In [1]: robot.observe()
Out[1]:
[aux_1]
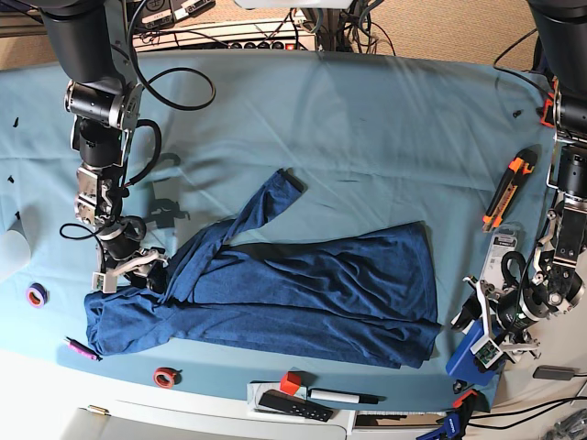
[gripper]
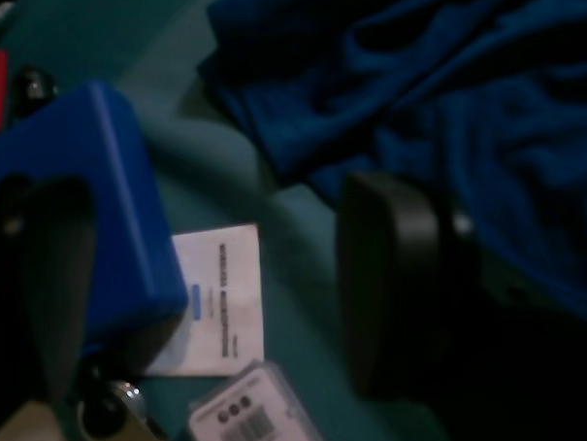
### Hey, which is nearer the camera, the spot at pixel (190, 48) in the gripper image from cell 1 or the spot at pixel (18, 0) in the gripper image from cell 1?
the spot at pixel (190, 48) in the gripper image from cell 1

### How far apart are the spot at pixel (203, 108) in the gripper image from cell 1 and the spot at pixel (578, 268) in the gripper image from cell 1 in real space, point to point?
18.7 centimetres

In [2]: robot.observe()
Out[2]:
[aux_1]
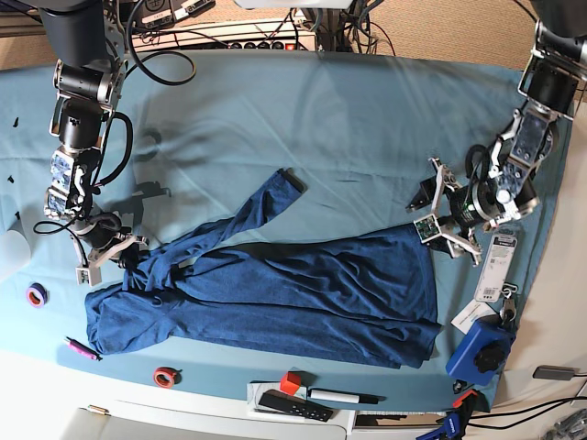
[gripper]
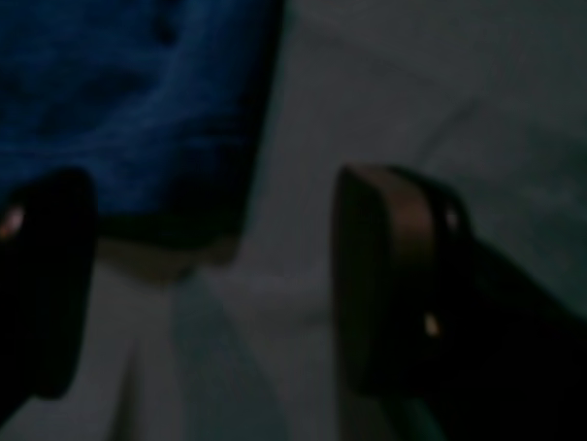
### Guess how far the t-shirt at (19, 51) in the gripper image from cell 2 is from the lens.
14.5 centimetres

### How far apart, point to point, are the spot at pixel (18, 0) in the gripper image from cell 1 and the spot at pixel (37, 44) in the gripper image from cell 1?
4.4 centimetres

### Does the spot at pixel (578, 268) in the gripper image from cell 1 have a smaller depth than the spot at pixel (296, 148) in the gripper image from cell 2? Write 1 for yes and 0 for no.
0

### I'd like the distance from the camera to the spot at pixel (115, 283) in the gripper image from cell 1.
23.2 centimetres

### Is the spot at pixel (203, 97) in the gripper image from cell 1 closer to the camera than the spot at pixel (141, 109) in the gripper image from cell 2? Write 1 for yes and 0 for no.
0

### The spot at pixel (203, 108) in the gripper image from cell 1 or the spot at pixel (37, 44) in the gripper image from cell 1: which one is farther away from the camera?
the spot at pixel (37, 44) in the gripper image from cell 1

